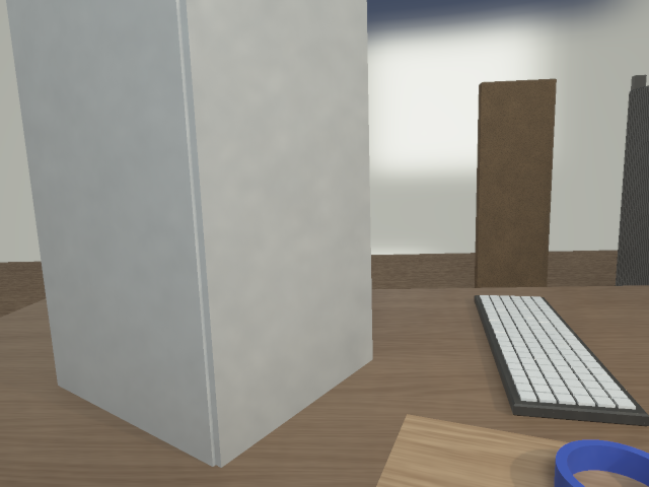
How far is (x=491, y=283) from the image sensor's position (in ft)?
7.478

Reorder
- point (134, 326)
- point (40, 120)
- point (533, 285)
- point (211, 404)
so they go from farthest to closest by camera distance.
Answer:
point (533, 285), point (40, 120), point (134, 326), point (211, 404)

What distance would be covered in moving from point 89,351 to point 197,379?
0.197m

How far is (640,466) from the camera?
37.9 centimetres

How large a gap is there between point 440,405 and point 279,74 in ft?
1.316

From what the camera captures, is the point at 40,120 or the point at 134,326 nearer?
the point at 134,326

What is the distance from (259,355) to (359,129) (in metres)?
0.308

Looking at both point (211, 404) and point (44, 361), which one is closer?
point (211, 404)

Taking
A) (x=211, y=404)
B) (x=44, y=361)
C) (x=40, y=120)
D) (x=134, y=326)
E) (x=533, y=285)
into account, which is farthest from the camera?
(x=533, y=285)

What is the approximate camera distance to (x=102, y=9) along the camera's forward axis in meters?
0.414

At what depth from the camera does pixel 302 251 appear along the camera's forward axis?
49.6 cm

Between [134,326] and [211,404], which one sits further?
[134,326]

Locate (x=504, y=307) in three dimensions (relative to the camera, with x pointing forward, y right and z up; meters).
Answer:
(0.805, 0.322, -0.115)

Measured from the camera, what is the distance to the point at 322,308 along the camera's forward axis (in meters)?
0.536

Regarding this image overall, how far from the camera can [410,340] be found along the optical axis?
28.07 inches

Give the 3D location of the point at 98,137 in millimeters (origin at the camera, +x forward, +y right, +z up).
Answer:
(450, -226, 106)

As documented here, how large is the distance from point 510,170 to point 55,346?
2091 millimetres

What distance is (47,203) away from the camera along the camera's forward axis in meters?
0.537

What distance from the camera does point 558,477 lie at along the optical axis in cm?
36.5

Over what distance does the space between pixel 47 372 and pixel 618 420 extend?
2.352 feet

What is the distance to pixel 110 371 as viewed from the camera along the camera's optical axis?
1.667ft

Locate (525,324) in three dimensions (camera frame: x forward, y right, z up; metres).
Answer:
(0.720, 0.322, -0.129)

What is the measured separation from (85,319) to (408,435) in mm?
384
